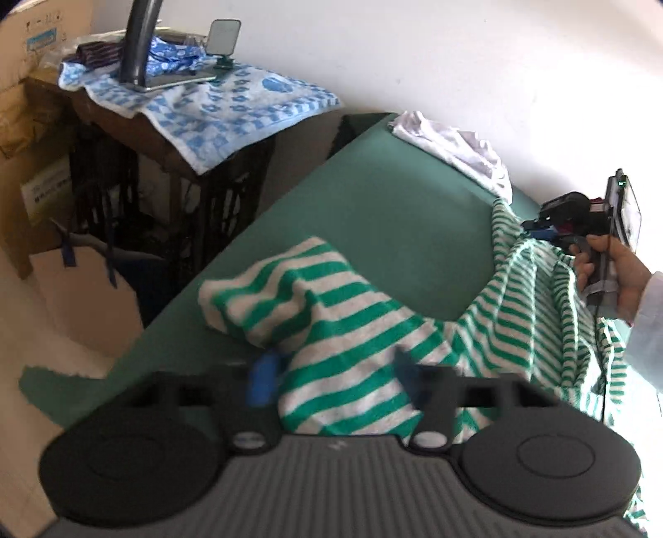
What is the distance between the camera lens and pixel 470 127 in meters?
0.650

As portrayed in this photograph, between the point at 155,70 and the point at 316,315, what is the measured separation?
2.130ft

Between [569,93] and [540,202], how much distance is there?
31.6cm

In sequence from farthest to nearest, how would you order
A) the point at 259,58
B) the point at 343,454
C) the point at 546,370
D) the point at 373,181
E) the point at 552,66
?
1. the point at 259,58
2. the point at 552,66
3. the point at 373,181
4. the point at 546,370
5. the point at 343,454

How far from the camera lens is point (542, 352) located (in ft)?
0.863

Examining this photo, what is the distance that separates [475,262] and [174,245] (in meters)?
0.661

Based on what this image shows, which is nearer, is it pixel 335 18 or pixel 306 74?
pixel 335 18

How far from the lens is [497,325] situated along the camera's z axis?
0.820 ft

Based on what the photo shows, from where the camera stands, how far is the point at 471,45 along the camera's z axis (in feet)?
1.684

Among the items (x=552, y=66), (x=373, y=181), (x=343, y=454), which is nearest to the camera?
(x=343, y=454)

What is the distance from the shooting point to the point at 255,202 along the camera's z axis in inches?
30.37

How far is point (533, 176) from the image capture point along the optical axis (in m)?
0.659

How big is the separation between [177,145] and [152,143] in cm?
12.7

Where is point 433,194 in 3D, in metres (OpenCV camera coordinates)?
(0.126, -0.120, 0.402)

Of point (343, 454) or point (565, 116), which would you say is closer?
point (343, 454)

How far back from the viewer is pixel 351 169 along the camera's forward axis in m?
0.361

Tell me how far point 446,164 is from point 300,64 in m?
0.486

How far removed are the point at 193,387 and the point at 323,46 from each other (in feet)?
2.707

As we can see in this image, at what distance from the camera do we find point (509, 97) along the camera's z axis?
564mm

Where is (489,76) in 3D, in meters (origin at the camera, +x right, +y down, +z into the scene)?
(0.349, -0.483, 0.549)

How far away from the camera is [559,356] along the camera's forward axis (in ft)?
0.870

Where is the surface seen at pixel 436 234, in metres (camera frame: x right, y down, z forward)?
(0.105, -0.053, 0.331)

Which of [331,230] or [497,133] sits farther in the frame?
[497,133]
